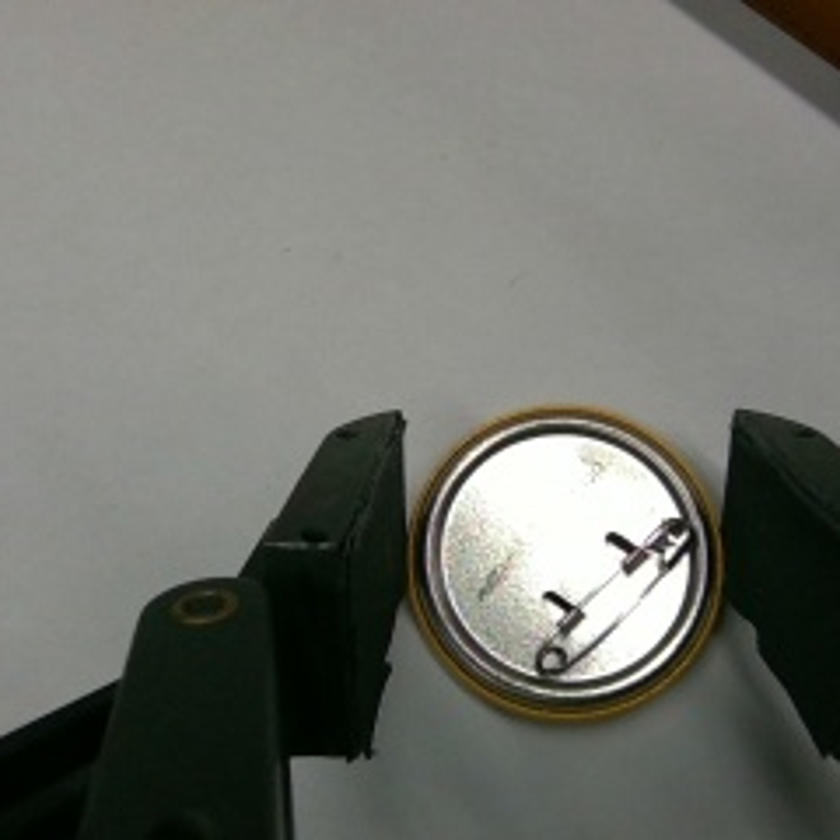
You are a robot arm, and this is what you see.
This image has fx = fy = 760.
1. How far should the jaws open to grab the pin badge? (in inches)
1.4 inches.
